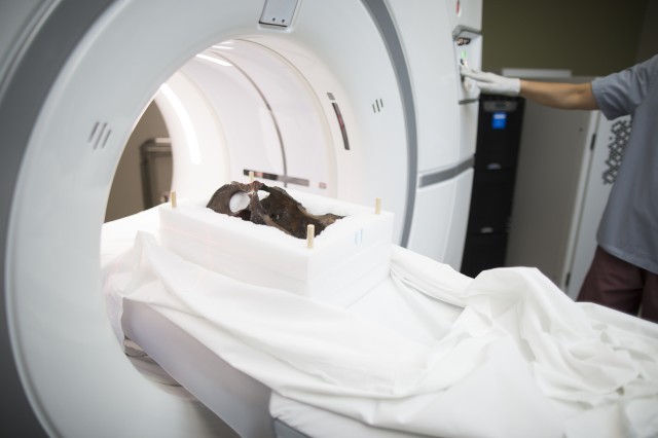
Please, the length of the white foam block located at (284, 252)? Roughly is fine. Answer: 0.4 metres, roughly.
